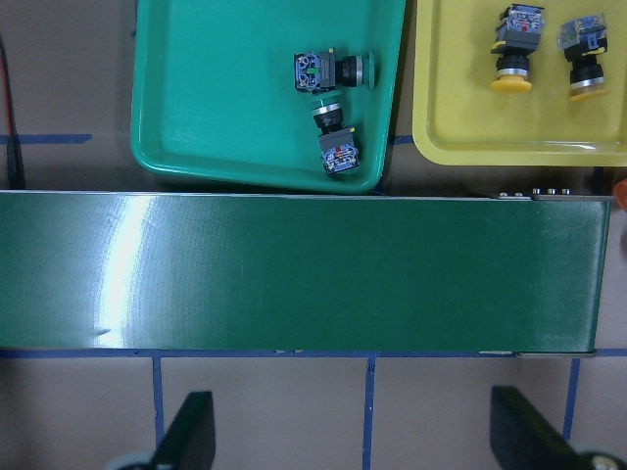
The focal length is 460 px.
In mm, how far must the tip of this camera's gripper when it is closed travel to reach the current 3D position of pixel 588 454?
76

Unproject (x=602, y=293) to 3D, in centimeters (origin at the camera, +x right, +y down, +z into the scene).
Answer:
(32.1, 6.5, 50.9)

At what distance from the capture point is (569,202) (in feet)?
1.37

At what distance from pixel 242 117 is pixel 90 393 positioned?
1.171 ft

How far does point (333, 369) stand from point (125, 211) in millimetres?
280

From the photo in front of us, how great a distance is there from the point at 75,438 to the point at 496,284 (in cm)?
50.0

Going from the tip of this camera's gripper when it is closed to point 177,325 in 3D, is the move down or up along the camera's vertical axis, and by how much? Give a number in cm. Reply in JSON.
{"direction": "down", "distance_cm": 2.9}

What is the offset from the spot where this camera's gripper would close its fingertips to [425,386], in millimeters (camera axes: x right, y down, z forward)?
(115, 116, 363)

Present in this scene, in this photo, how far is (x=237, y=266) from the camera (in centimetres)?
42.8

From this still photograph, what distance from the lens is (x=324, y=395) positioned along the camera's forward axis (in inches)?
20.61

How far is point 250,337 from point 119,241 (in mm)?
151

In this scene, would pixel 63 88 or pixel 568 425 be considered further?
pixel 568 425

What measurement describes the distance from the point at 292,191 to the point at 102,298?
210 mm

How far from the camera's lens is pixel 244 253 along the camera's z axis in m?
0.43

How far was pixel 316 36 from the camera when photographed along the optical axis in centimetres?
46.0

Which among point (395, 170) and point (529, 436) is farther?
point (395, 170)

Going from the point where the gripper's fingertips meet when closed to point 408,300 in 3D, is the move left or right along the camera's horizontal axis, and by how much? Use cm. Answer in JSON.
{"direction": "right", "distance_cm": 7.6}

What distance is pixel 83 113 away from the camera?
46.8 cm

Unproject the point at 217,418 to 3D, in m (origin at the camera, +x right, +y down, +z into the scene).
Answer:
(-0.113, 0.213, 0.528)

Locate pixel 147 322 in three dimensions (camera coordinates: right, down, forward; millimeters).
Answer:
(-160, 84, 434)

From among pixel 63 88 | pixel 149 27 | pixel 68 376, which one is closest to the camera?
pixel 149 27

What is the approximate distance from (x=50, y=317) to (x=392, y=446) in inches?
15.65

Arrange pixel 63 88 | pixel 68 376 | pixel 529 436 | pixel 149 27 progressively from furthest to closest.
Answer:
pixel 68 376, pixel 63 88, pixel 149 27, pixel 529 436

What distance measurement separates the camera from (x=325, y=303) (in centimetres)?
43.3

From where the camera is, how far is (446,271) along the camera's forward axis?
1.405 feet

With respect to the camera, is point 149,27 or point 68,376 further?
point 68,376

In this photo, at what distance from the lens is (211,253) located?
1.397ft
